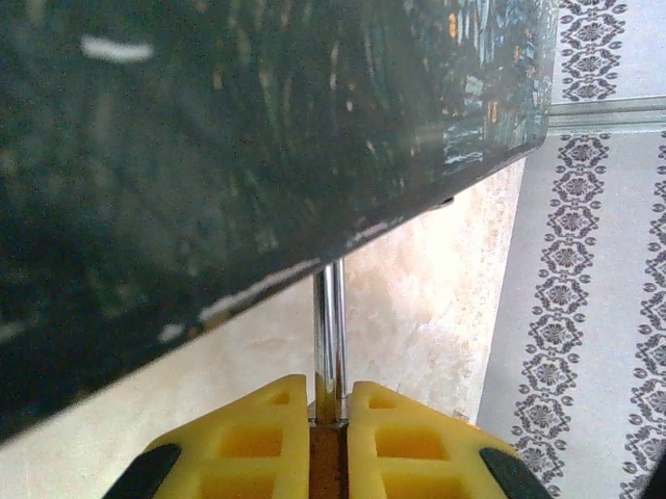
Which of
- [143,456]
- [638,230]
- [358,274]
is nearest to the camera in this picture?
[143,456]

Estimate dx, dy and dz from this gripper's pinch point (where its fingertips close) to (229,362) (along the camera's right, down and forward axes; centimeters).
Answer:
(-3.7, 0.6, 5.8)

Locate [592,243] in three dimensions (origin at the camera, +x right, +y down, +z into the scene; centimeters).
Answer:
(40.3, -1.4, 61.4)

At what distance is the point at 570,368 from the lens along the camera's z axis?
1.893 ft

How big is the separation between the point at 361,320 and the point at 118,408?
14.3cm

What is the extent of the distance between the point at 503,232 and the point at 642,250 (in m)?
0.222

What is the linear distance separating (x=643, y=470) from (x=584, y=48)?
55.8 centimetres

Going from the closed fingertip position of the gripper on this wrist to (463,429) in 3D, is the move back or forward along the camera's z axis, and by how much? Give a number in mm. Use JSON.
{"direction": "back", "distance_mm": 25}

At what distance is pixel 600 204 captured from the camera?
2.052ft

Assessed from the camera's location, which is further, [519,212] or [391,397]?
[519,212]

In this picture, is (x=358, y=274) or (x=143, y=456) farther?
(x=358, y=274)

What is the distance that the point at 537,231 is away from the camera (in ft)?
2.159

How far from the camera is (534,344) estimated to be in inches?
23.99

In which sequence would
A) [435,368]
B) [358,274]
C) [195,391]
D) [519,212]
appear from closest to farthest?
[195,391]
[358,274]
[435,368]
[519,212]

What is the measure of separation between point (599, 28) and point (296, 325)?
1.954 ft

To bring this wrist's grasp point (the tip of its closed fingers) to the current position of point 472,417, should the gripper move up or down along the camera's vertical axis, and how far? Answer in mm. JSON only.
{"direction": "down", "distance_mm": 178}

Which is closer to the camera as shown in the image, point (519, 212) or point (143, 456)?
point (143, 456)

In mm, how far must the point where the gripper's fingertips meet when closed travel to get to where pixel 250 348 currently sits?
73

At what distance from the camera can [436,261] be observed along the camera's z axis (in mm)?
331

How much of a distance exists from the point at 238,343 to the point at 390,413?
0.301 feet

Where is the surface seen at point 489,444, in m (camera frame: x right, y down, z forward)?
(0.026, 0.030, 0.065)

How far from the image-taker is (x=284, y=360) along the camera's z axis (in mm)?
180

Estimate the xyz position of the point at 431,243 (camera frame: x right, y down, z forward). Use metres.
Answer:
(0.081, -0.007, 0.317)

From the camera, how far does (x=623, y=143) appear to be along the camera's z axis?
63.5cm

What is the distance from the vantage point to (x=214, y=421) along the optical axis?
7.1cm

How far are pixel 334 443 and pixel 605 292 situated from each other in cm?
64.9

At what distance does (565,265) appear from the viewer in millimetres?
623
